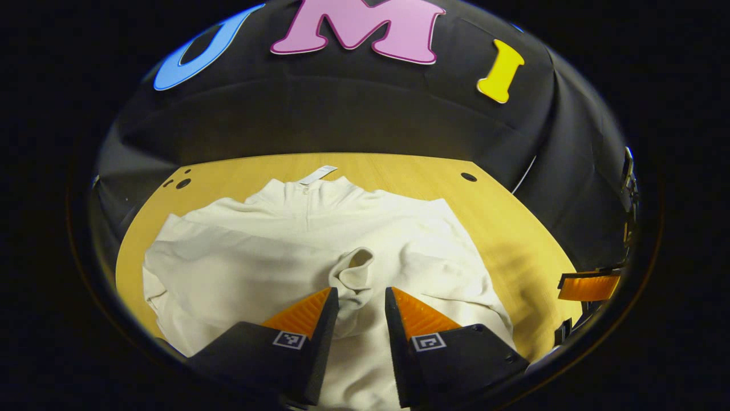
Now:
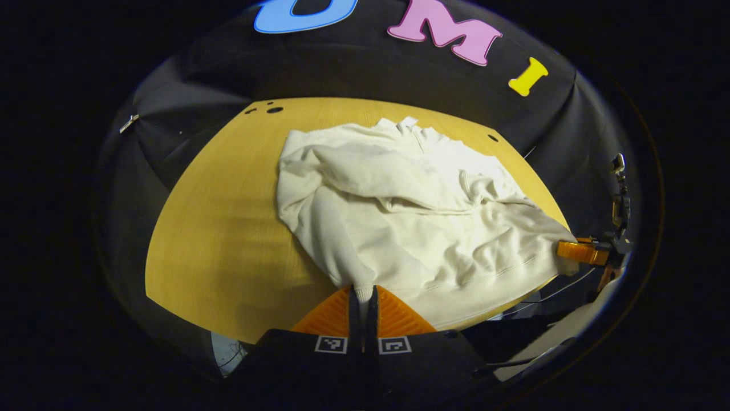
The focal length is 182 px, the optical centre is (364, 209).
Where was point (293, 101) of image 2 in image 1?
[207, 168]
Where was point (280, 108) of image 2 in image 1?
[189, 180]
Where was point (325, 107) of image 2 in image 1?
[228, 170]
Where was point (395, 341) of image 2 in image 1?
on the gripper
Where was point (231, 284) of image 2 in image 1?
out of view
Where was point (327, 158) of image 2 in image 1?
[156, 260]
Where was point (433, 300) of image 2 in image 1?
out of view
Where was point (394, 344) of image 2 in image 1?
on the gripper
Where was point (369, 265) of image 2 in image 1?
out of view
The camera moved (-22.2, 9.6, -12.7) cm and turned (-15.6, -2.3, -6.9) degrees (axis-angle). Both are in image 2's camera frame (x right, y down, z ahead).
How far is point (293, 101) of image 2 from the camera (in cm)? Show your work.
Same point in image 1: (207, 168)
Lens distortion: too large to triangulate
Estimated depth ≈ 49.8 cm
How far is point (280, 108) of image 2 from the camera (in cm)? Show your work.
Same point in image 1: (189, 180)
Lens distortion: too large to triangulate
Estimated depth ≈ 46.3 cm
